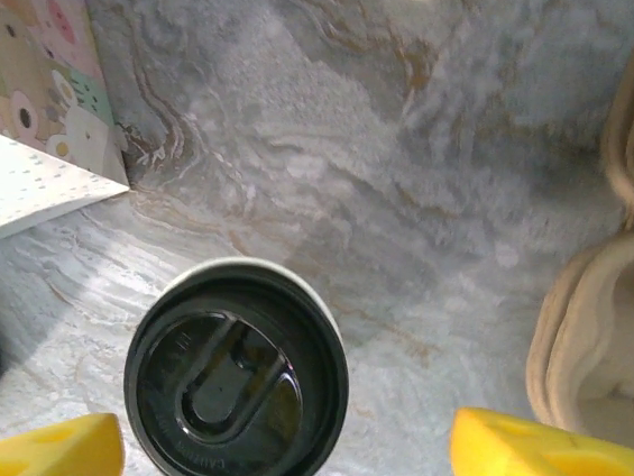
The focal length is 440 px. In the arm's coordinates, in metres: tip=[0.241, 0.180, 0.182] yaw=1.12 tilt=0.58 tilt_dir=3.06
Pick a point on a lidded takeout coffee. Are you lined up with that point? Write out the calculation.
Lidded takeout coffee: pixel (237, 384)
Going straight down, the gripper lands at: (325, 384)
Error right in the picture ≈ -0.030 m
Error up in the picture ≈ 0.000 m
Picture right, in the arm's axes = (cos(yaw), sin(yaw)) = (cos(1.12), sin(1.12)) = (0.436, 0.900)
Picture up, in the arm's axes = (-sin(yaw), cos(yaw)) = (-0.900, 0.436)
Move = error right * picture right + error up * picture up = -0.030 * (0.436, 0.900) + 0.000 * (-0.900, 0.436) = (-0.013, -0.027) m
Goal = tip + move = (0.241, 0.180) + (-0.013, -0.027) = (0.228, 0.153) m
Length of the move = sqrt((-0.013)^2 + (-0.027)^2) = 0.030 m
Lined up (within 0.02 m)? 0.030 >= 0.02, so no
